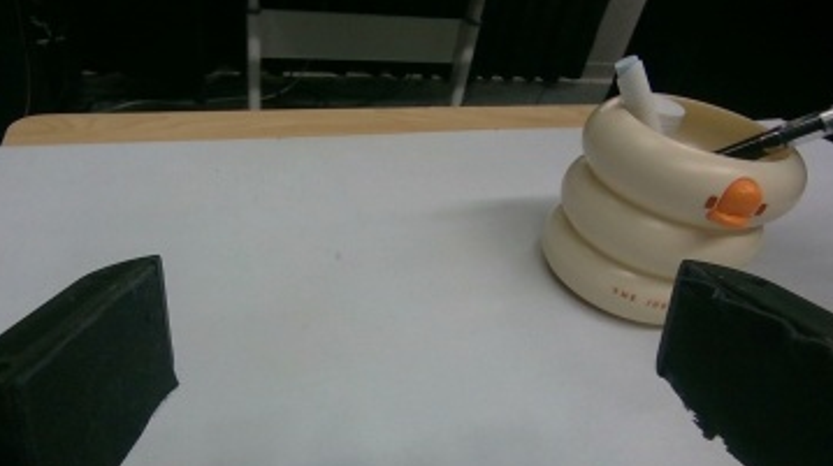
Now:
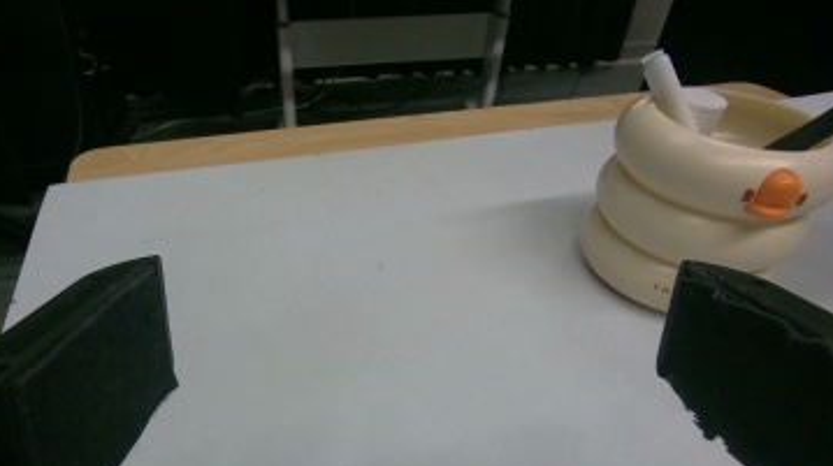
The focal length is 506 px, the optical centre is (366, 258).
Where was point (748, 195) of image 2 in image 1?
[711, 202]
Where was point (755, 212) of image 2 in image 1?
[717, 219]
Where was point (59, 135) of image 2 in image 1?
[4, 105]
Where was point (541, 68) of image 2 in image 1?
[507, 79]
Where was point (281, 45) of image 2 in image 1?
[250, 32]
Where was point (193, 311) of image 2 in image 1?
hidden
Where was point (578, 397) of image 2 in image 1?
[534, 399]
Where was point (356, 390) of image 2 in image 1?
[304, 384]
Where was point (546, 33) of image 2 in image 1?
[514, 45]
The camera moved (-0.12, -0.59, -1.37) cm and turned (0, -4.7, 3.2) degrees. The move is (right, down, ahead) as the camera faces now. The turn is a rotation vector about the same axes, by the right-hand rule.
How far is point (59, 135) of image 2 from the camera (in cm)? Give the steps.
Match in image 1: (4, 105)
Lens distortion: small
Corrected for the turn = (4, 105) rotated by (0, 4.7, -3.2) degrees = (56, 131)
Shift in y = 131 − 135 = -4 px, too small to triangulate
Depth ≈ 123.1 cm
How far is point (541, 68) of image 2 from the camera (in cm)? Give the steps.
Match in image 1: (507, 79)
Lens distortion: small
Corrected for the turn = (507, 79) rotated by (0, 4.7, -3.2) degrees = (542, 65)
Shift in y = 65 − 68 = -3 px, too small to triangulate
Depth ≈ 234.6 cm
